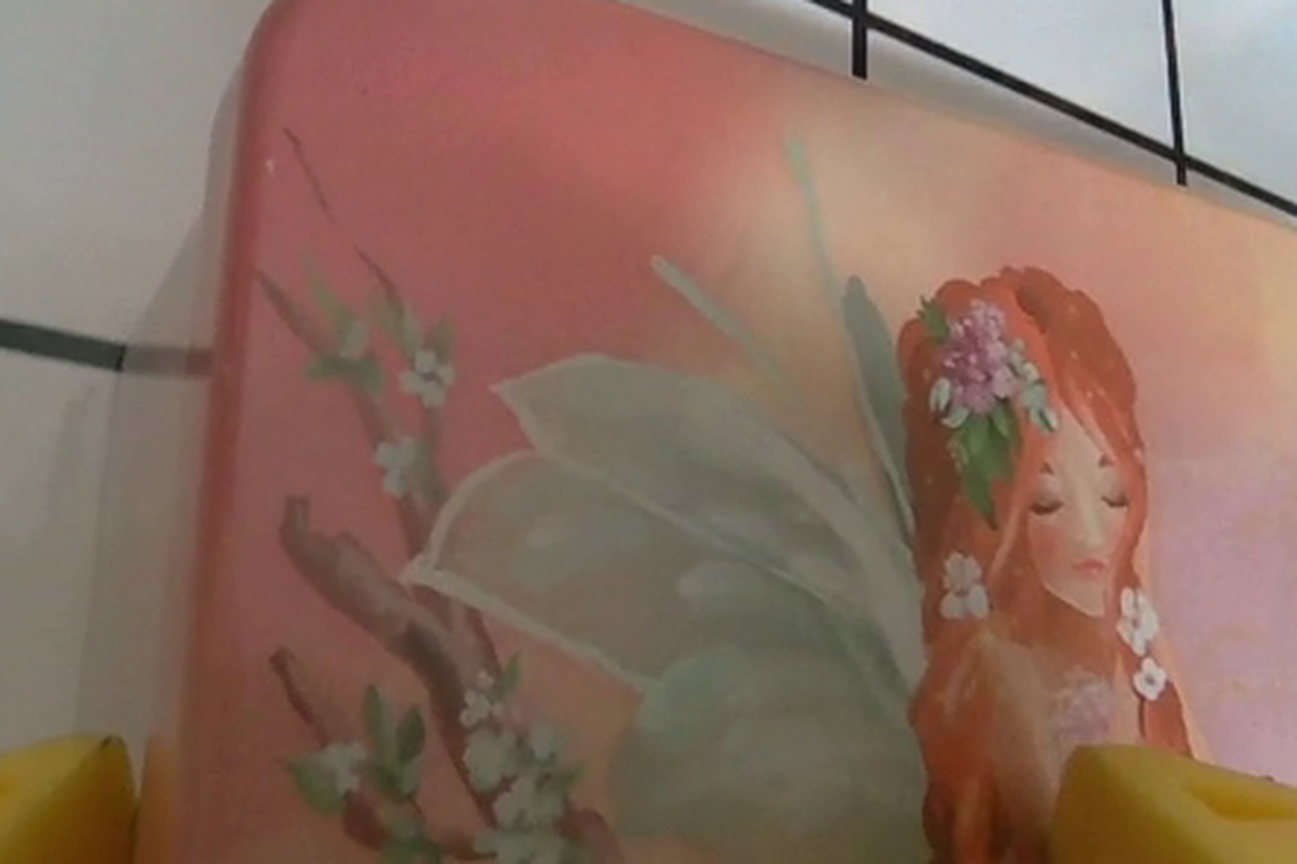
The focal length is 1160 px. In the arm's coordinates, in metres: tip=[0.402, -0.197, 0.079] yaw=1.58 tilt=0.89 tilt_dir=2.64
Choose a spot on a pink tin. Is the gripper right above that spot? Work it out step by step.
Pink tin: pixel (625, 552)
Going straight down, the gripper lands at: (605, 800)
Error right in the picture ≈ -0.008 m
Error up in the picture ≈ 0.018 m
Picture right, in the arm's axes = (cos(yaw), sin(yaw)) = (cos(1.58), sin(1.58)) = (-0.009, 1.000)
Picture up, in the arm's axes = (-sin(yaw), cos(yaw)) = (-1.000, -0.009)
Move = error right × picture right + error up × picture up = -0.008 × (-0.009, 1.000) + 0.018 × (-1.000, -0.009) = (-0.018, -0.008) m
Goal = tip + move = (0.402, -0.197) + (-0.018, -0.008) = (0.384, -0.205) m
Length of the move = √((-0.018)² + (-0.008)²) = 0.01970 m
Lined up (within 0.02 m)? 0.01970 < 0.02, so yes
